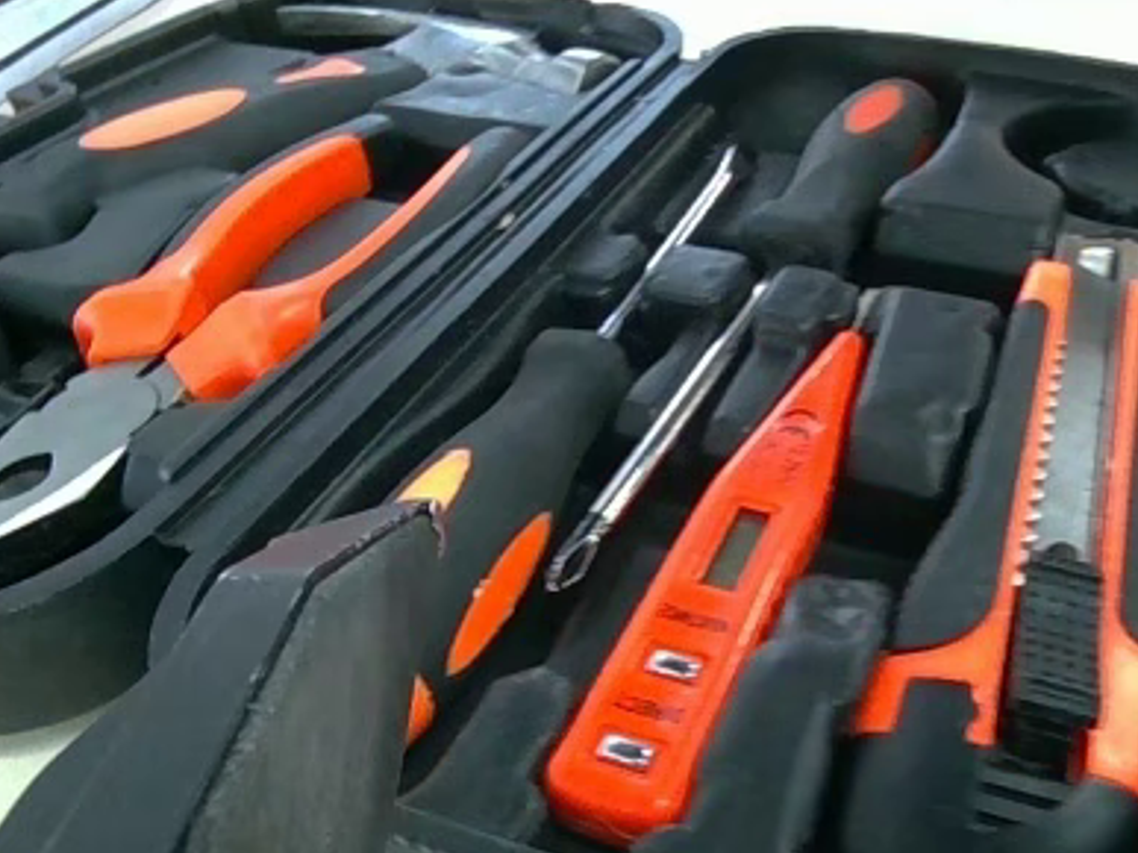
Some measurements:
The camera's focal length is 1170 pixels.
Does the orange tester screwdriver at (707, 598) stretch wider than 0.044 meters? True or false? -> False.
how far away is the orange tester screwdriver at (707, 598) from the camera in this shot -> The camera is 15.7 centimeters from the orange tester screwdriver at (707, 598).
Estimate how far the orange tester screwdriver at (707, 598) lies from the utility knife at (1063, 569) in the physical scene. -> roughly 4.9 centimeters
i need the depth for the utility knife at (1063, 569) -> 15.9 centimeters from the camera.
